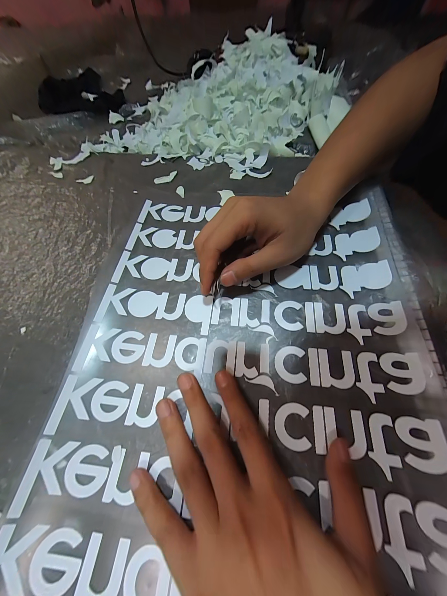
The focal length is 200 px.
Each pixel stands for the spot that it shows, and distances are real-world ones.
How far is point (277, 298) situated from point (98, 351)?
183mm

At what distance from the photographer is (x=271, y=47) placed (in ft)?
1.186

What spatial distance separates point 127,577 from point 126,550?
1.2cm

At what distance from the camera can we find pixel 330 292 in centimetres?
20.9

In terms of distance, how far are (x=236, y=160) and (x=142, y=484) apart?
0.407 metres

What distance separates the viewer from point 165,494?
0.143 metres

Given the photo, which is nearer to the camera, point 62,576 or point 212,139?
point 62,576

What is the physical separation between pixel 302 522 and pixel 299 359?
0.101 m

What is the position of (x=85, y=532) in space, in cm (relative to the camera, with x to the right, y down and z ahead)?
(-9.4, 15.9, 13.6)

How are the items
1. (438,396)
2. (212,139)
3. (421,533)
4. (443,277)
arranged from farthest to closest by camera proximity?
(212,139) → (443,277) → (438,396) → (421,533)

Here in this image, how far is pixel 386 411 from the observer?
0.154 metres

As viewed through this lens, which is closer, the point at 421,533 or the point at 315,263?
the point at 421,533

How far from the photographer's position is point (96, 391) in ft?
0.577

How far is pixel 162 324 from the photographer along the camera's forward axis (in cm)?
20.5

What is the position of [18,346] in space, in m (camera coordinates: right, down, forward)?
(-0.207, 0.048, 0.202)

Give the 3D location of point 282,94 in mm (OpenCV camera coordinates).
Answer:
(99, -343, 338)

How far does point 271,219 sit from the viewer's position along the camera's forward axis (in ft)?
0.573

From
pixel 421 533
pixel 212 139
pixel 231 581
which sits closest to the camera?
pixel 231 581

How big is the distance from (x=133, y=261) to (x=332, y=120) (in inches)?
16.16

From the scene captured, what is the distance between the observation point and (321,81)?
365 mm

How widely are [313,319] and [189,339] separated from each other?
12.2cm

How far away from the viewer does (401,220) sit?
11.38 inches

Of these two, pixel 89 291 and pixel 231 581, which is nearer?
pixel 231 581
